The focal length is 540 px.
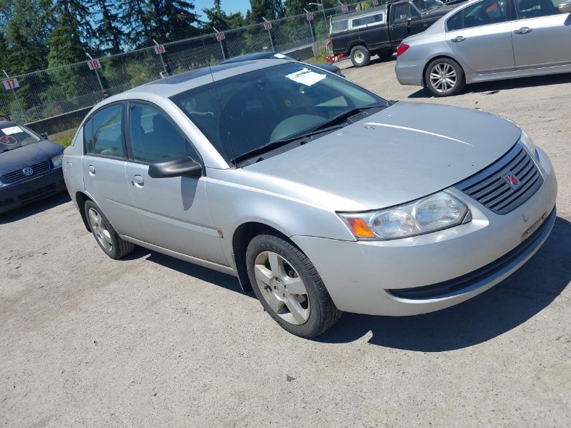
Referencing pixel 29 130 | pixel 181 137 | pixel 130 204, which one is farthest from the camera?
pixel 29 130

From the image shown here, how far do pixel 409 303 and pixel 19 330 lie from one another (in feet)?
11.5

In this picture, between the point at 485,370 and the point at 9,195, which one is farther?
the point at 9,195

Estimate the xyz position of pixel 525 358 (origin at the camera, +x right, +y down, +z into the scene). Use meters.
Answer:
(1.26, 0.76, 2.84)

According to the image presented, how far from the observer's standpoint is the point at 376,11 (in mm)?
17338

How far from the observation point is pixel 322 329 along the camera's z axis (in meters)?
3.30

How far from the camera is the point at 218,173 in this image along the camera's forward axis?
3597 mm

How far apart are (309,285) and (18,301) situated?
354 centimetres

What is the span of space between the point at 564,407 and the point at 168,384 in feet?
7.28

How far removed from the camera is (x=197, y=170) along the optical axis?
3.67 metres

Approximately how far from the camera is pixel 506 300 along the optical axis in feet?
11.0

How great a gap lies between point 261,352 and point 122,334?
130 centimetres

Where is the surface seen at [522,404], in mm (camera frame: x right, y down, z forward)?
(1114, 896, 2552)

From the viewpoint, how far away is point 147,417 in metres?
3.15

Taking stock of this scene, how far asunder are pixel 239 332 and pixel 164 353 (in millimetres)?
536

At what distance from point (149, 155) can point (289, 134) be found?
1.21 meters

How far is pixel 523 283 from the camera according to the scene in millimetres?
3472

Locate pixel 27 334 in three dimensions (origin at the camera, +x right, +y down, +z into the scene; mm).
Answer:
(-2156, 1011, 4580)

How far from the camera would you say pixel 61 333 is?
445cm

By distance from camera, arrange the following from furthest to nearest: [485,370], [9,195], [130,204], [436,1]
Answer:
[436,1], [9,195], [130,204], [485,370]

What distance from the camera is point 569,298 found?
3.21 metres

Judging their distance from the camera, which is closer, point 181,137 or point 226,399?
point 226,399

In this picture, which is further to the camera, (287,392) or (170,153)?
(170,153)
